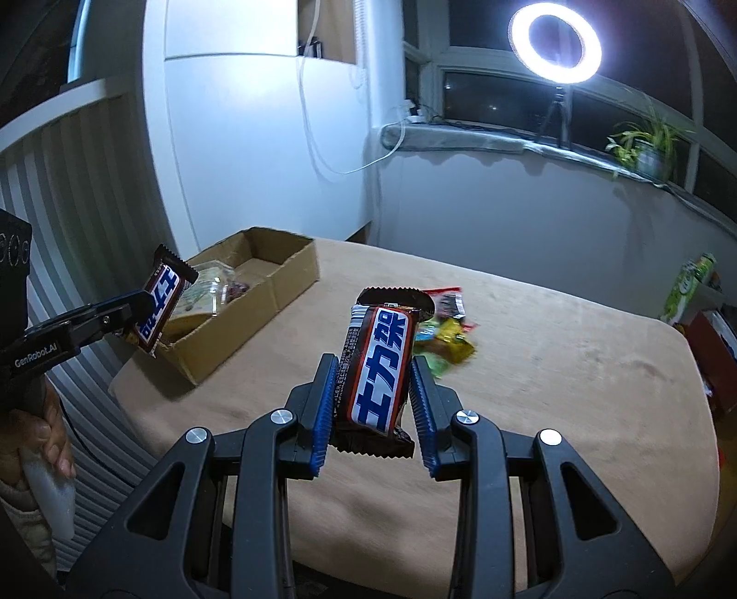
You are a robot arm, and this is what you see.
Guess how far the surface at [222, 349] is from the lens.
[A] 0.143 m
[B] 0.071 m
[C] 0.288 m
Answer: [C] 0.288 m
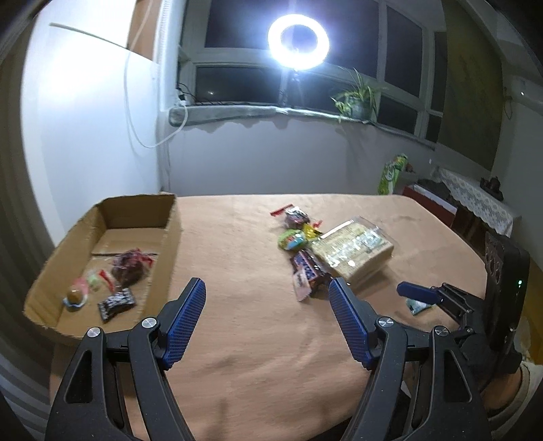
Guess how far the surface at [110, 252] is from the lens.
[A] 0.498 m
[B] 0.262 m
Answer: [B] 0.262 m
